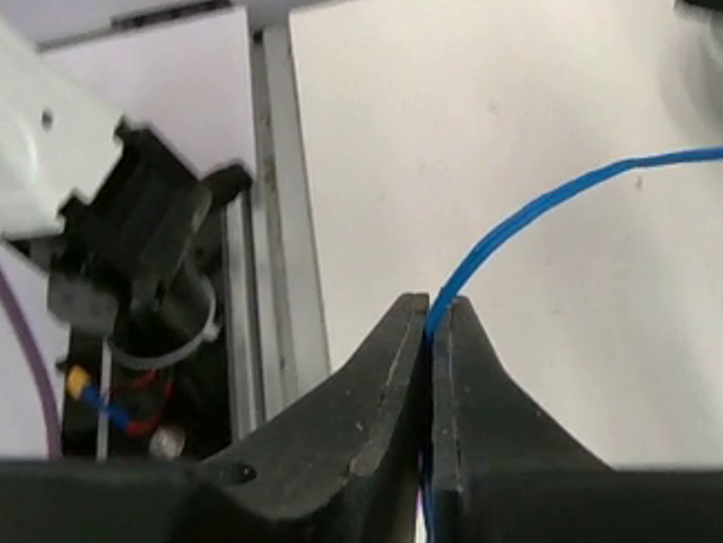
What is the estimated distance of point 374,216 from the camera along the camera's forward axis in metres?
0.564

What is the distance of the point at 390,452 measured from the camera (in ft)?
0.273

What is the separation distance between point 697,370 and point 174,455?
283 millimetres

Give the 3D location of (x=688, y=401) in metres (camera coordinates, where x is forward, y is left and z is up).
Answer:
(0.446, -0.172, -0.069)

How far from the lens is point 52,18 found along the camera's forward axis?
0.720 meters

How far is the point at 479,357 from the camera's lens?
11.1 cm

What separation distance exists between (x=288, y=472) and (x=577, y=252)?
458 millimetres

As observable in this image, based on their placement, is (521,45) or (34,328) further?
(521,45)

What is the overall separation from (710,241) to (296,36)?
35.9 centimetres

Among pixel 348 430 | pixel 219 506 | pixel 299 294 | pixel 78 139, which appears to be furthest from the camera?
pixel 299 294

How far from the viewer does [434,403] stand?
3.85 inches

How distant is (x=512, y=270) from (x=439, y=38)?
0.727 ft

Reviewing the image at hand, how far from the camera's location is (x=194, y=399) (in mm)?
503

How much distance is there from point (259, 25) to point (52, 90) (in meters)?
0.354

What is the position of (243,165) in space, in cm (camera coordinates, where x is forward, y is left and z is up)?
(57.6, 7.5, 6.9)

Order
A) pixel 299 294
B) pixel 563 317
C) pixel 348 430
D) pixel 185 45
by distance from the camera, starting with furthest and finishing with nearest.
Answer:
pixel 185 45 > pixel 299 294 > pixel 563 317 > pixel 348 430

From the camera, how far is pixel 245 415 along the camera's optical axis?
1.656 ft

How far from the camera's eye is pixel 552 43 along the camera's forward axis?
621 millimetres

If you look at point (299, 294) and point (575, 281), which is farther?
point (299, 294)

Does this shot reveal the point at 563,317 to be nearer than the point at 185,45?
Yes

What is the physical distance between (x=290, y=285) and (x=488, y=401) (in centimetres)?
47.0

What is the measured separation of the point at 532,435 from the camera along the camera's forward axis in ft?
0.283

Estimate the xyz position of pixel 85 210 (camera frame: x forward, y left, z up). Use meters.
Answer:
(0.409, 0.123, 0.028)
